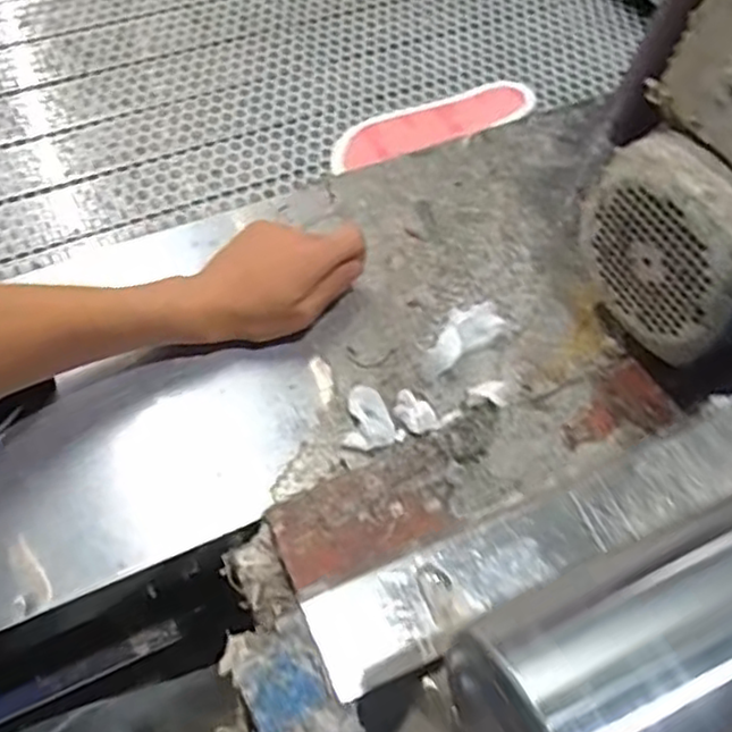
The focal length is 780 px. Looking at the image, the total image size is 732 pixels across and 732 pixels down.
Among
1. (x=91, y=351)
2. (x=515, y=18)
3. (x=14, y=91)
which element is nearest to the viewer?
(x=91, y=351)

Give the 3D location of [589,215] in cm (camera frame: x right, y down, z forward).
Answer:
(15.9, -10.9, 55.7)

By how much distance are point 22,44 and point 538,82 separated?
54.0 cm

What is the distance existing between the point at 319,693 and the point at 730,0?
41.9 centimetres

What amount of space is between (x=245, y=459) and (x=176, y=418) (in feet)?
0.196

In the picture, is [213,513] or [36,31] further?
[36,31]

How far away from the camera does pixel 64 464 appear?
0.523 meters

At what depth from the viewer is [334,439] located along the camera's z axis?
546 millimetres

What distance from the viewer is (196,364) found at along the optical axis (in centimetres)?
56.6

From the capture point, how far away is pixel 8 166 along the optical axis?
2.241 feet

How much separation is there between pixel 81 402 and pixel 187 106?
13.36 inches

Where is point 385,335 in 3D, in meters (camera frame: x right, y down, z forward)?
(0.014, -0.024, 0.591)

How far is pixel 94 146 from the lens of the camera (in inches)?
27.91

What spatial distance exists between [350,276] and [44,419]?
0.239m

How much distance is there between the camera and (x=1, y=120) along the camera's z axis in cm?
70.9

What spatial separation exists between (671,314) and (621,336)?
8.4cm

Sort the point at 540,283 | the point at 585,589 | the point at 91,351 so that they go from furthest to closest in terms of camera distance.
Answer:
the point at 540,283 → the point at 91,351 → the point at 585,589

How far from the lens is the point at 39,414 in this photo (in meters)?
0.538

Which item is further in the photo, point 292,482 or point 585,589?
point 292,482

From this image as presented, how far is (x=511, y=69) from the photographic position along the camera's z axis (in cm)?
81.4

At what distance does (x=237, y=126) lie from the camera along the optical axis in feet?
2.414

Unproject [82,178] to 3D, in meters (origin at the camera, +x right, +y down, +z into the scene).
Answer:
(-0.263, -0.173, 0.694)

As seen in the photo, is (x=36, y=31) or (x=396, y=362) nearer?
(x=396, y=362)
